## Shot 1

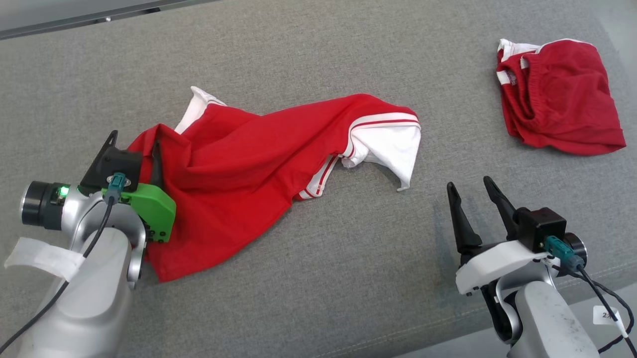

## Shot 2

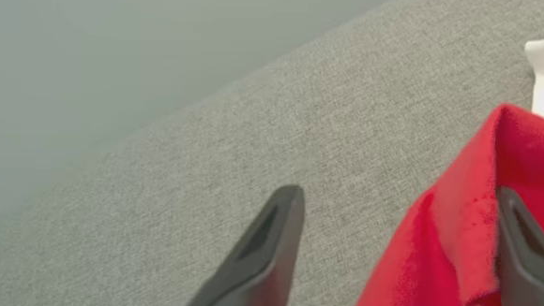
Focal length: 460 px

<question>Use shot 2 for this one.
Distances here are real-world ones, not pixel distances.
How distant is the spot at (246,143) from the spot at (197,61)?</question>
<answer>35.9 cm.</answer>
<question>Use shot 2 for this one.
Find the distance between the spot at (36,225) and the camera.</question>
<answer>29.5 cm.</answer>
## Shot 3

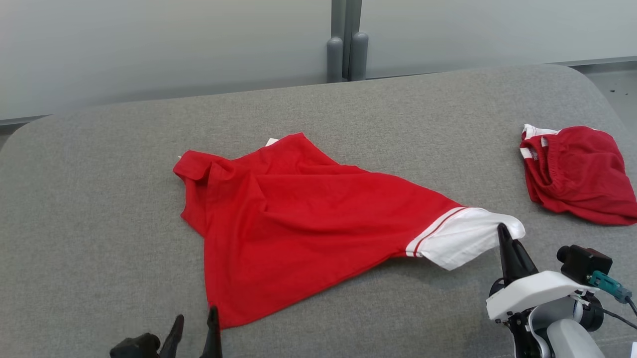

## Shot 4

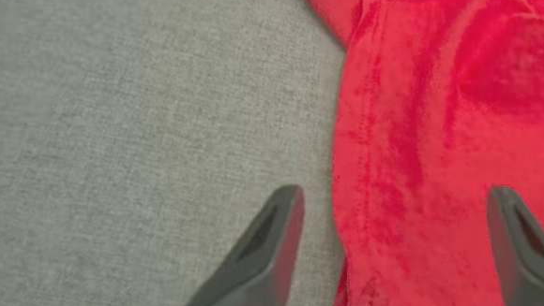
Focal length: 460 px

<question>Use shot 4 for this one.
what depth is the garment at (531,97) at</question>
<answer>20.8 cm.</answer>
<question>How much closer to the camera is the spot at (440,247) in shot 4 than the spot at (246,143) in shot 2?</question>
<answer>6.6 cm.</answer>
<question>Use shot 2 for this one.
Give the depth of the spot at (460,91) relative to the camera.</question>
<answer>18.5 cm.</answer>
